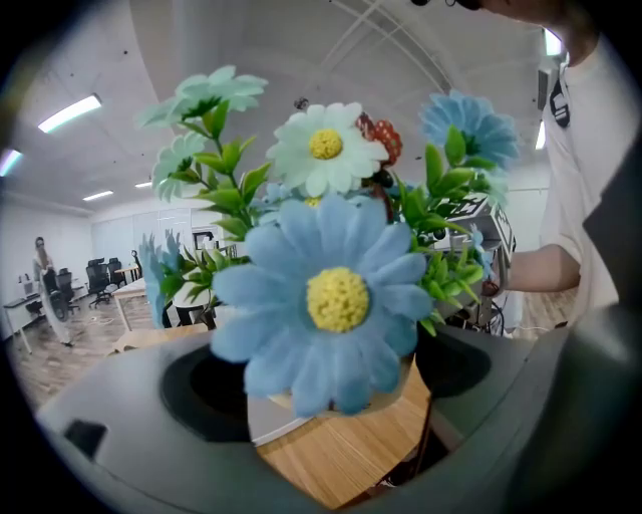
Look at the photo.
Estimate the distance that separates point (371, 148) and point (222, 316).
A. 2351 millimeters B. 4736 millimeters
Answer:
A. 2351 millimeters
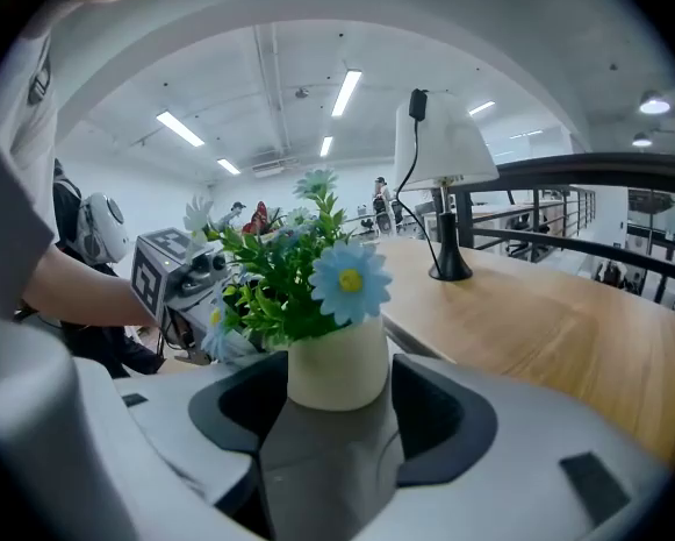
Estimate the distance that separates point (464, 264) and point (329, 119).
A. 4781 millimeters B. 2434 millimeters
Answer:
A. 4781 millimeters
